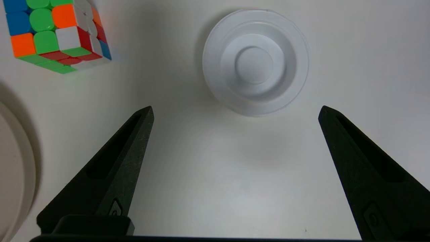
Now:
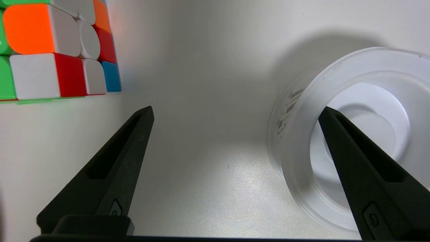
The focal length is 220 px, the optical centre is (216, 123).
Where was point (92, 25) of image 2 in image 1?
[92, 19]
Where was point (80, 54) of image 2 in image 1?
[87, 31]
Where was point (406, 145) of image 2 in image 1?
[284, 66]
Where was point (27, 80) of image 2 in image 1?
[64, 40]
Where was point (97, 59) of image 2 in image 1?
[96, 37]
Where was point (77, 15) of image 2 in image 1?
[84, 12]
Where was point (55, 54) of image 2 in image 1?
[77, 27]
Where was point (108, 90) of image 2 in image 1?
[103, 55]
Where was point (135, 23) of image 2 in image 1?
[115, 20]
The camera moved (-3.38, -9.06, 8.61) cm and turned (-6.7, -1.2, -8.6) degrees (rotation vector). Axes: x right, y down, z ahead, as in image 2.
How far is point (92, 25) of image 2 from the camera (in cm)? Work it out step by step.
Match in image 1: (92, 19)
Lens distortion: small
With the camera's turn undone = (92, 19) rotated by (6.7, 1.2, 8.6) degrees = (109, -32)
Shift in y = -32 - 25 = -57 px
Pixels from centre = -32 - 123 = -155 px
Depth = (focal length × move down - pixels from centre × move ahead) / shift = (220 × (-9.06) - (-155) × 8.61) / (-57) = (-1993.2 - (-1334.55)) / (-57) = -658.65 / (-57) = 11.6 cm
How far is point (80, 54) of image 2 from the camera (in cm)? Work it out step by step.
Match in image 1: (87, 31)
Lens distortion: small
With the camera's turn undone = (87, 31) rotated by (6.7, 1.2, 8.6) degrees = (103, -19)
Shift in y = -19 - 54 = -73 px
Pixels from centre = -19 - 123 = -142 px
Depth = (focal length × move down - pixels from centre × move ahead) / shift = (220 × (-9.06) - (-142) × 8.61) / (-73) = (-1993.2 - (-1222.62)) / (-73) = -770.58 / (-73) = 10.6 cm
